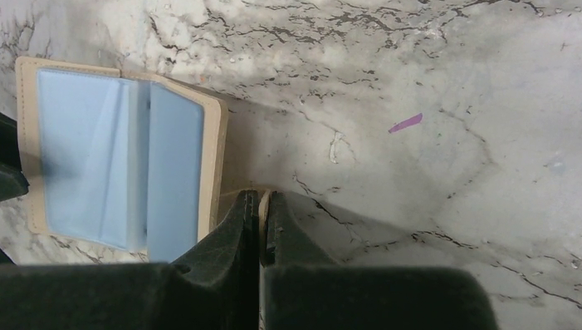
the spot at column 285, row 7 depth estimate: 136 mm
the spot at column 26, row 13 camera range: 244 mm
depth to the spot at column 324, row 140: 137 mm
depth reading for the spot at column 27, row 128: 187 mm
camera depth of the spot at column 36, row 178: 196 mm
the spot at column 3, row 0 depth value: 260 mm
